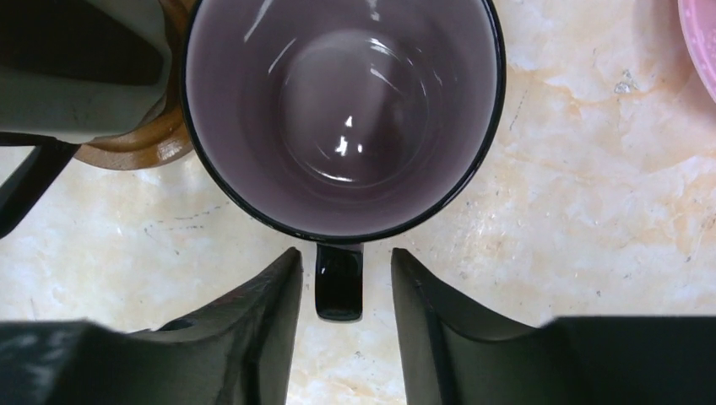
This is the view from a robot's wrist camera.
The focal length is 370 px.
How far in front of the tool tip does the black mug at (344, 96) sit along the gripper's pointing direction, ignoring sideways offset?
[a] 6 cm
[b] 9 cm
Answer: [a]
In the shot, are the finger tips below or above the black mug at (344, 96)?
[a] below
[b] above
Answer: [a]
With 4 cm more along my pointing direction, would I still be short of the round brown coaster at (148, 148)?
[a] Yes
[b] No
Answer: [a]
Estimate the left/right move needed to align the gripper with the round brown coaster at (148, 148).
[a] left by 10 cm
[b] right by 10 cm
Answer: [a]
